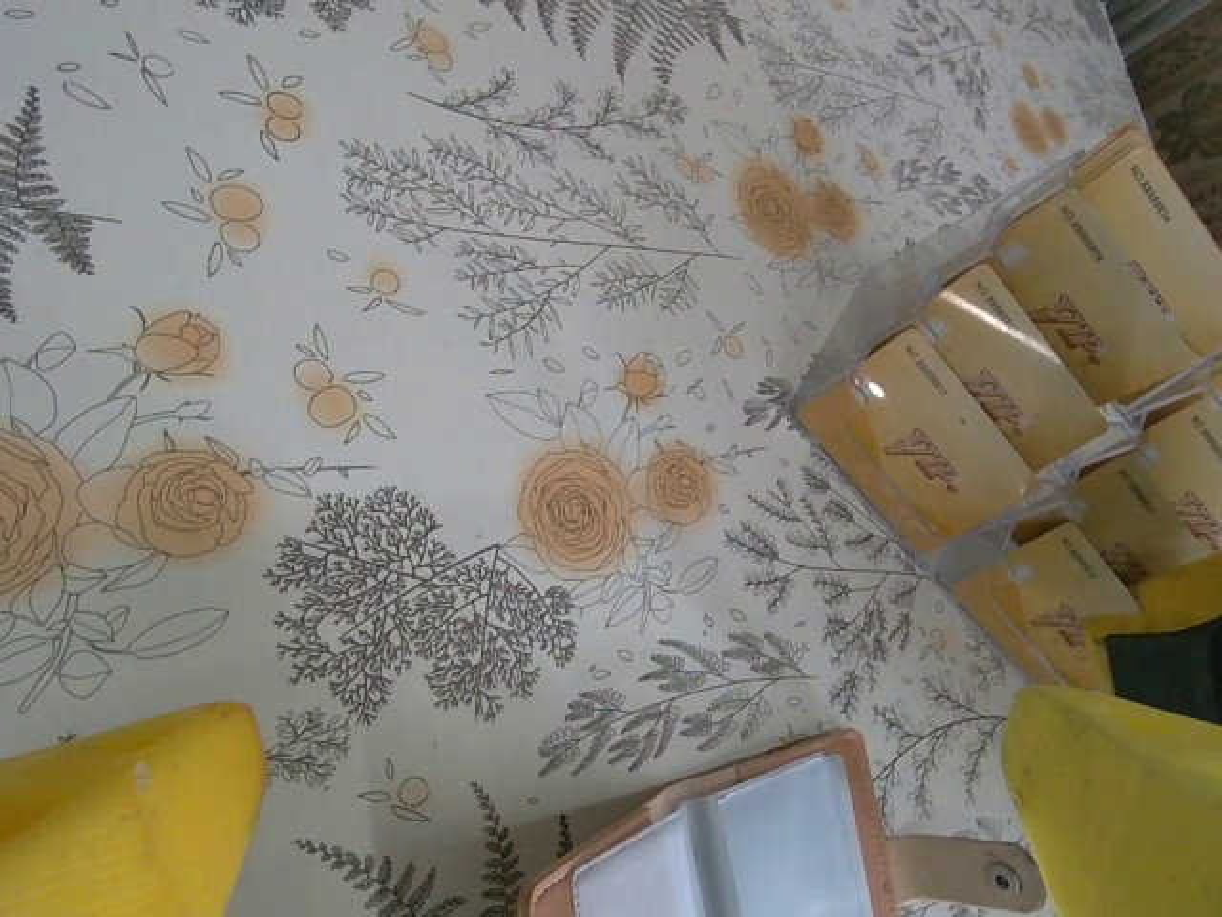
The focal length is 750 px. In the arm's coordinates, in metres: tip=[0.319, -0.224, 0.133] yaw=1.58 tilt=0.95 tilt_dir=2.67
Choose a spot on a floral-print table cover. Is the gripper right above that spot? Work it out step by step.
Floral-print table cover: at (417, 314)
Spot straight below the gripper: (380, 734)
Offset right in the image ≈ -0.002 m
Offset up in the image ≈ 0.118 m
Image right, in the arm's axes = (cos(yaw), sin(yaw)) = (cos(1.58), sin(1.58)) = (-0.009, 1.000)
Image up, in the arm's axes = (-sin(yaw), cos(yaw)) = (-1.000, -0.009)
Move = offset right · image right + offset up · image up = -0.002 · (-0.009, 1.000) + 0.118 · (-1.000, -0.009) = (-0.118, -0.003) m
Goal = tip + move = (0.319, -0.224) + (-0.118, -0.003) = (0.201, -0.227) m
Distance to move = √((-0.118)² + (-0.003)²) = 0.118 m
Lined up (within 0.02 m)? 0.118 ≥ 0.02, so no
